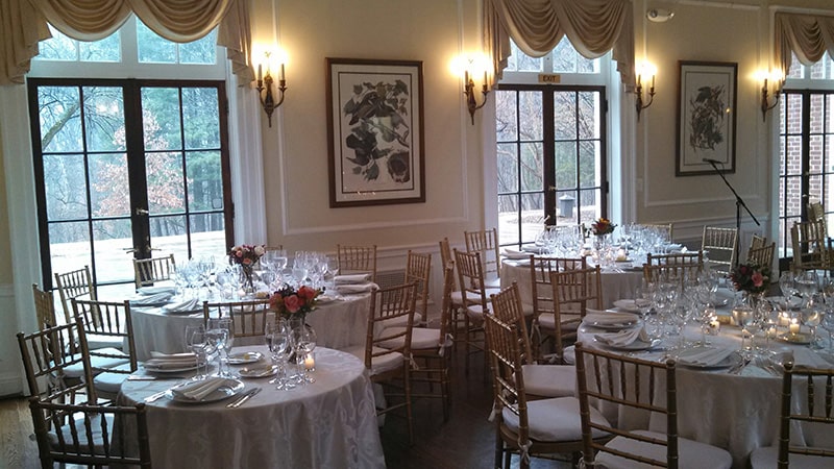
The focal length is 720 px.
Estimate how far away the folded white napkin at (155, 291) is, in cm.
556.6
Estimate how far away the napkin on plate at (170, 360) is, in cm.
352.1
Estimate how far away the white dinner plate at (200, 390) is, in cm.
315.0
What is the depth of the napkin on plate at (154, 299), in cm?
522.1
